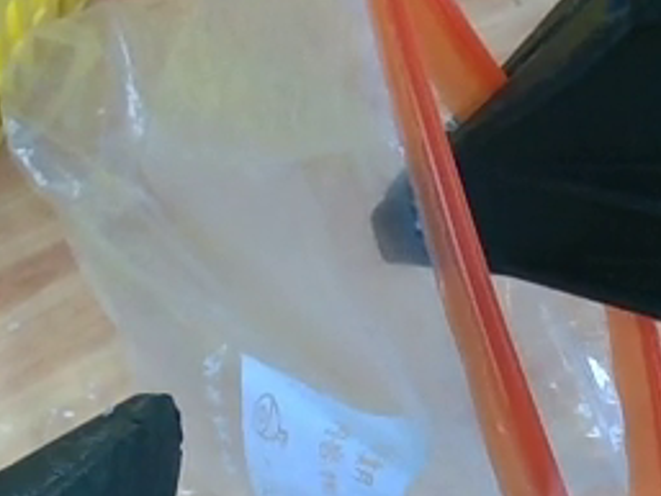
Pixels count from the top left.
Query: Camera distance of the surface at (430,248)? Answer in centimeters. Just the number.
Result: 17.3
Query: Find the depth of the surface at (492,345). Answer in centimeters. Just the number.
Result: 16.4
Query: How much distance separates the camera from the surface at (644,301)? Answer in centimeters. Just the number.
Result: 17.3
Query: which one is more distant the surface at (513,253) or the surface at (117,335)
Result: surface at (117,335)
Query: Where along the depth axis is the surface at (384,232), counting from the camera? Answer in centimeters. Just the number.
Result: 19.8
